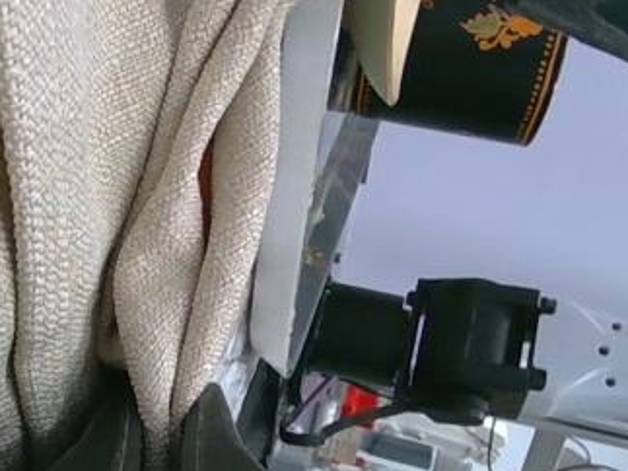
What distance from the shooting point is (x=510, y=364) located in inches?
18.30

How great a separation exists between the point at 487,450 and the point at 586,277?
0.317 m

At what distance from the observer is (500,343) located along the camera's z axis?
47.0 cm

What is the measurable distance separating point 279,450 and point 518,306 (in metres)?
0.171

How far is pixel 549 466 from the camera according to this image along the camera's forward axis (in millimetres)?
1020

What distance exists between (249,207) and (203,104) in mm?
19

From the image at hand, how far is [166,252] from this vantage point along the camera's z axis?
0.119 metres

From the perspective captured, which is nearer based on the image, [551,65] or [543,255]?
[551,65]

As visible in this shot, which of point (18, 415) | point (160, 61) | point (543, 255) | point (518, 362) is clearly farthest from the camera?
point (543, 255)

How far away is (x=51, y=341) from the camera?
0.099m

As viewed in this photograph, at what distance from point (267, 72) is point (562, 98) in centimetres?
64.4

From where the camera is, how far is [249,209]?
0.128 meters

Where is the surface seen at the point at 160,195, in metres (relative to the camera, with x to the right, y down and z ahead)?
(-0.025, -0.006, 0.121)

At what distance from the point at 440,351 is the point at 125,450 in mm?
390

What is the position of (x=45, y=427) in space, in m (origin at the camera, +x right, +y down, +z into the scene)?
(-0.039, 0.028, 0.105)

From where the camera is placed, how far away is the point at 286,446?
0.493m

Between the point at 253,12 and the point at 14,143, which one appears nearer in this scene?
the point at 14,143

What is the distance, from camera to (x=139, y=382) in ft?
0.379

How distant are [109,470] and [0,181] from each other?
0.038m

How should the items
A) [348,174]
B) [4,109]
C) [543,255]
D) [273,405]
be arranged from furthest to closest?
[543,255], [348,174], [273,405], [4,109]

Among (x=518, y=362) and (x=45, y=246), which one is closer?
(x=45, y=246)

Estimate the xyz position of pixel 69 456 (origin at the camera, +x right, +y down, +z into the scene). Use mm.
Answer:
(-33, 29, 96)

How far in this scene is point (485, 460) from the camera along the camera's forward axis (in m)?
1.025
